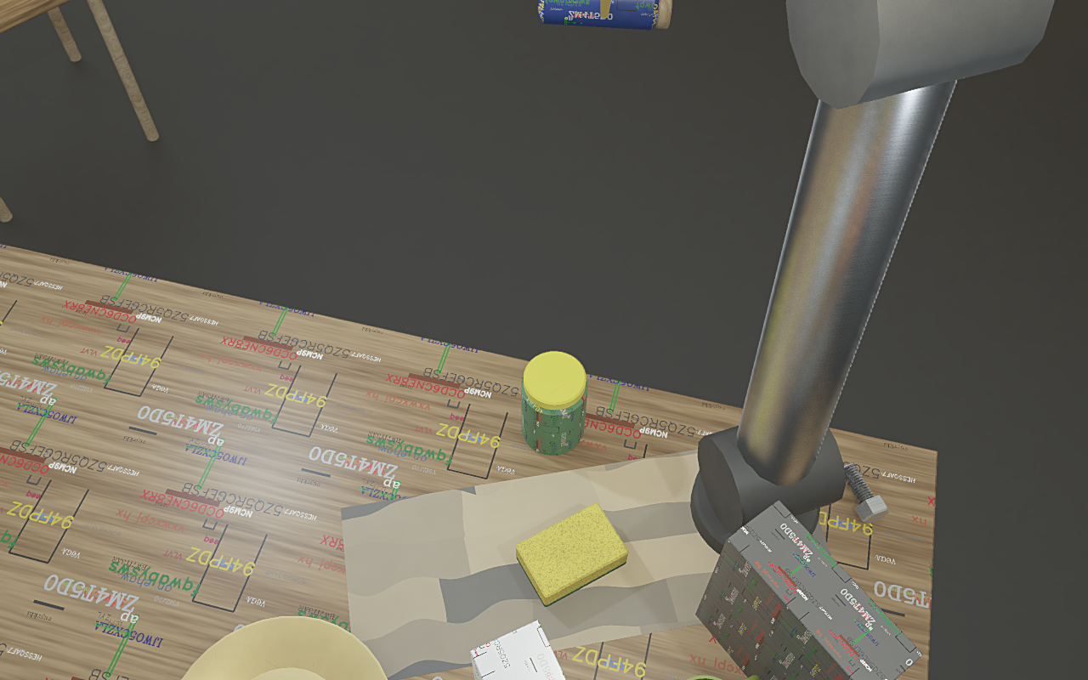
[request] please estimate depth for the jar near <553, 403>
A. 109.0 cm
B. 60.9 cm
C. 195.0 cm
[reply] A. 109.0 cm
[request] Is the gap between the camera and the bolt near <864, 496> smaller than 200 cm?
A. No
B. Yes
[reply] B. Yes
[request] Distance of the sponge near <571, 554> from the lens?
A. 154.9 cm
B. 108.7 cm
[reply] B. 108.7 cm
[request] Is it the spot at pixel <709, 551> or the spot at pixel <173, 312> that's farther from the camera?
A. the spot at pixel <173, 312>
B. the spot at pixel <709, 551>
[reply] A. the spot at pixel <173, 312>
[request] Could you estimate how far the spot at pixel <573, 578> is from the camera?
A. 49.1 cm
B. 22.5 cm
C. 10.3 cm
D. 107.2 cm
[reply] D. 107.2 cm
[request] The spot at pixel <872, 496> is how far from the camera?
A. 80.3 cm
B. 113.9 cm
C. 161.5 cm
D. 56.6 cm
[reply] B. 113.9 cm
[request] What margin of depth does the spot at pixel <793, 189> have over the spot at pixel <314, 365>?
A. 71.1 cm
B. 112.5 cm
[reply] B. 112.5 cm
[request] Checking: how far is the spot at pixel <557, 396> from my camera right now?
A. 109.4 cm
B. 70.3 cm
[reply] A. 109.4 cm
